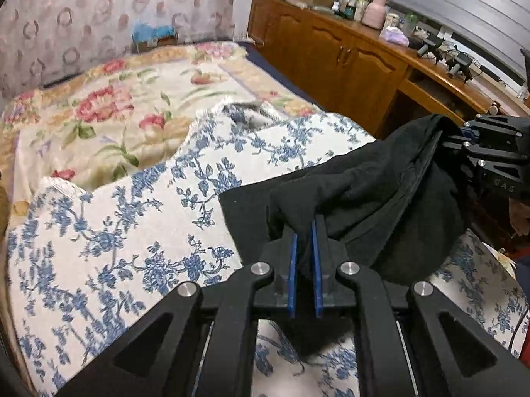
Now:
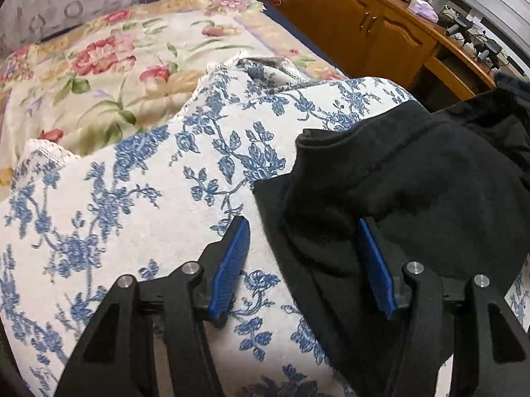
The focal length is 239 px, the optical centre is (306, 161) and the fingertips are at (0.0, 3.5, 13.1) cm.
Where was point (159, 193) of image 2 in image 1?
[161, 203]
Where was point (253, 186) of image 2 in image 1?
[219, 197]
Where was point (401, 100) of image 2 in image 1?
[343, 129]
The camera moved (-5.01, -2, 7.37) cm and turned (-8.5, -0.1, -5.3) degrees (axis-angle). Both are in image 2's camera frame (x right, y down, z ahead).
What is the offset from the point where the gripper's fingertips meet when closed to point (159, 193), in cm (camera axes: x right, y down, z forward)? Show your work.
Match in image 1: (161, 203)
Lens distortion: too large to triangulate
Estimated depth ≈ 11.9 cm
Right of the camera ≈ -8.5 cm
Down from the camera ≈ 1.9 cm
Offset = (right, down, depth) − fingertips = (-8.5, 1.9, 11.9) − (0.0, 3.5, 13.1) = (-8.5, -1.6, -1.2) cm
Between the fingers? no
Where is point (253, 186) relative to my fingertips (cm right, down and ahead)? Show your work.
Match in image 1: (219, 197)
Lens distortion: too large to triangulate
Estimated depth ≈ 14.0 cm
Right of the camera = (x − centre x) × depth / focal length = (253 − 306) × 14.0 / 239 = -3.1 cm
Down from the camera = (y − centre y) × depth / focal length = (186 − 161) × 14.0 / 239 = 1.5 cm
Offset = (right, down, depth) − fingertips = (-3.1, 1.5, 14.0) − (0.0, 3.5, 13.1) = (-3.1, -2.0, 0.9) cm
Between the fingers? maybe
